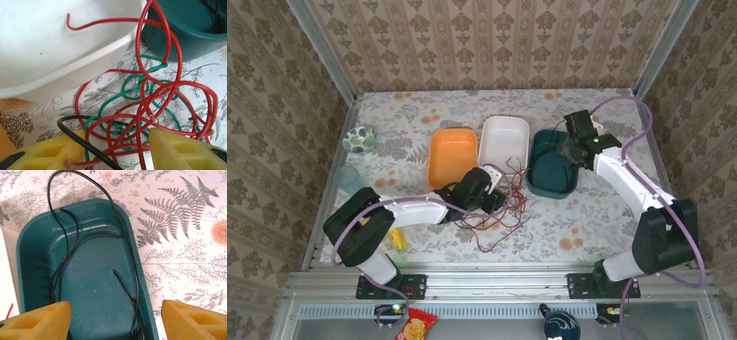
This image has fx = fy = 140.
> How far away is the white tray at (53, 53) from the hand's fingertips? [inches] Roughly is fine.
5 inches
